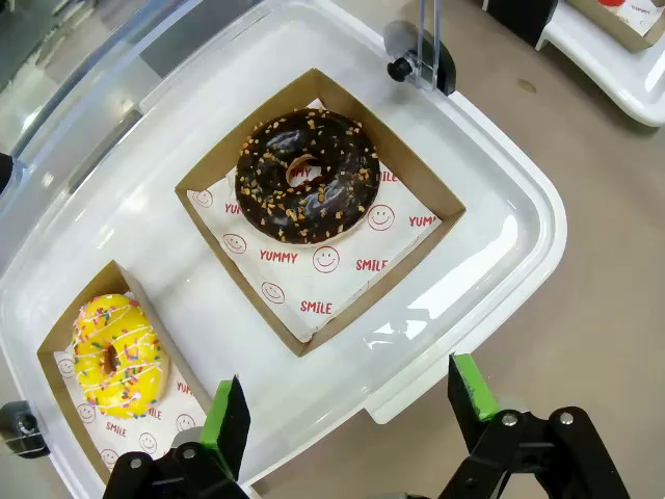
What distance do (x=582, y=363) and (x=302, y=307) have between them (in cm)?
19.9

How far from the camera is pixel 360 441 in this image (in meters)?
0.23

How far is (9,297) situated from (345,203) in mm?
361

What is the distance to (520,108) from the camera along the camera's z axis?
0.800 feet

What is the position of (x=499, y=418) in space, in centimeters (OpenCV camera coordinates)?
(4.7, 4.6, 9.2)

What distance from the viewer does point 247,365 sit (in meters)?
0.24

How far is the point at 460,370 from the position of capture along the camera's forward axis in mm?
120

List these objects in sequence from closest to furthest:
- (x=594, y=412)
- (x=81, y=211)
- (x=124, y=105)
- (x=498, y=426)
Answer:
(x=498, y=426) → (x=594, y=412) → (x=124, y=105) → (x=81, y=211)

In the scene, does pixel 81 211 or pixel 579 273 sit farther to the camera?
pixel 81 211

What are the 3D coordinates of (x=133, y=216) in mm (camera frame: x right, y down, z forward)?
(-162, -31, 278)

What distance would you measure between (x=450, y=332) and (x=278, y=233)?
11.6 cm

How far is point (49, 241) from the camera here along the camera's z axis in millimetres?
286

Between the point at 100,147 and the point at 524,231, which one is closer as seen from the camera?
the point at 524,231

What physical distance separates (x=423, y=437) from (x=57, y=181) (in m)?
0.36

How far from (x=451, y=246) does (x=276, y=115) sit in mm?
147

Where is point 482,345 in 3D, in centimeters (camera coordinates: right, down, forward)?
(9.8, 5.9, 22.7)

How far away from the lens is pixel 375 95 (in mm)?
258

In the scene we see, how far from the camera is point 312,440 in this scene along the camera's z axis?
8.46 inches

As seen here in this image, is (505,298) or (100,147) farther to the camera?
(100,147)

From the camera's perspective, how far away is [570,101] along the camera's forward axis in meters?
0.24

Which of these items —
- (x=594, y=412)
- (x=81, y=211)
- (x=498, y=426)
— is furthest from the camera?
(x=81, y=211)

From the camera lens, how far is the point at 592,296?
0.22 m

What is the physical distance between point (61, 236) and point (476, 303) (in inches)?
13.81
